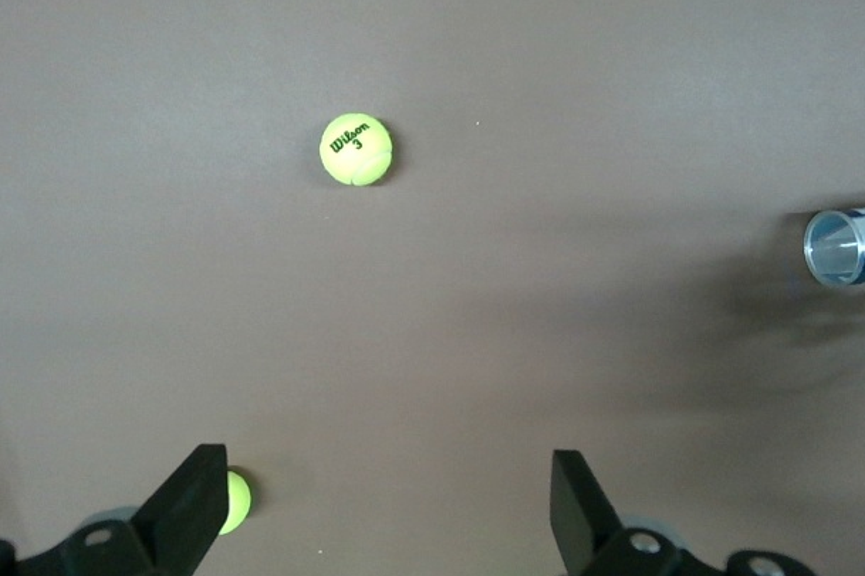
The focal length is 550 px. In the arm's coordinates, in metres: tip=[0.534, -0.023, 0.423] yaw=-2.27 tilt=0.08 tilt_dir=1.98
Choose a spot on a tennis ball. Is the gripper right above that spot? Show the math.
Tennis ball: pixel (355, 146)
Going straight down, the gripper lands at: (429, 267)
Error right in the image ≈ -0.063 m
Error up in the image ≈ 0.123 m
Image right, in the arm's axes = (cos(yaw), sin(yaw)) = (cos(-2.27), sin(-2.27)) = (-0.644, -0.765)
Image up, in the arm's axes = (-sin(yaw), cos(yaw)) = (0.765, -0.644)
Move = error right · image right + error up · image up = -0.063 · (-0.644, -0.765) + 0.123 · (0.765, -0.644) = (0.135, -0.031) m
Goal = tip + move = (0.534, -0.023) + (0.135, -0.031) = (0.669, -0.054) m
Length of the move = √(0.135² + (-0.031)²) = 0.139 m
Lined up (within 0.02 m)? 0.139 ≥ 0.02, so no
